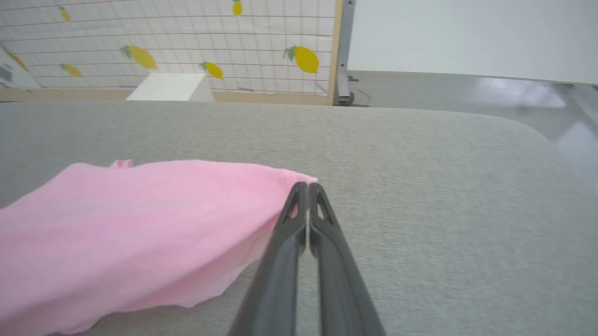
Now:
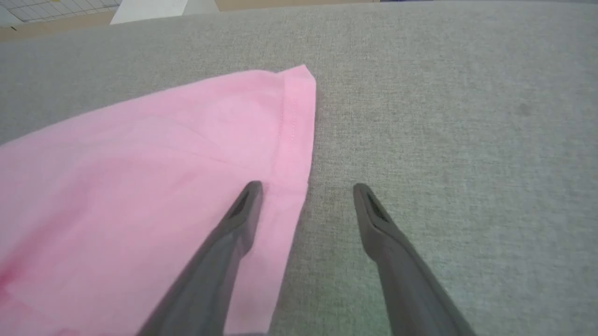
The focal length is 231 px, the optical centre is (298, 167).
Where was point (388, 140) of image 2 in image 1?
[306, 157]
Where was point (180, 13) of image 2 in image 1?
[186, 99]
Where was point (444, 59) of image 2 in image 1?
[335, 128]
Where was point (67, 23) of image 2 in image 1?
[82, 94]
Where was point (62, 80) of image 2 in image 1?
[128, 125]
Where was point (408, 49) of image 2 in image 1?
[320, 123]
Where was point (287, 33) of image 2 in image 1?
[263, 113]
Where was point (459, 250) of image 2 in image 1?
[330, 196]
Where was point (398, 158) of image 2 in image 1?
[309, 164]
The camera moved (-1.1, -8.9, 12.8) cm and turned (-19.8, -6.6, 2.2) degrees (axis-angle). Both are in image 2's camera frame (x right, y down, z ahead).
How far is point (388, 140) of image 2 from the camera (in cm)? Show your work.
Same point in image 1: (306, 157)
Lens distortion: small
Corrected for the turn = (306, 157) rotated by (19.8, 6.6, -2.2) degrees = (333, 71)
Disparity in y = 71 - 140 = -69 px
Pixels from centre = 71 - 167 = -96 px
Depth = (focal length * move down - pixels from centre * move ahead) / disparity = (231 * (-8.9) - (-96) * 12.8) / (-69) = (-2055.9 - (-1228.8)) / (-69) = -827.1 / (-69) = 12.0 cm
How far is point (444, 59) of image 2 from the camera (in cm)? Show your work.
Same point in image 1: (335, 128)
Lens distortion: small
Corrected for the turn = (335, 128) rotated by (19.8, 6.6, -2.2) degrees = (367, 32)
Disparity in x = 367 - 444 = -77 px
Pixels from centre = 367 - 298 = 69 px
Depth = (focal length * move right - pixels from centre * move ahead) / disparity = (231 * (-1.1) - 69 * 12.8) / (-77) = (-254.1 - 883.2) / (-77) = -1137.3 / (-77) = 14.8 cm
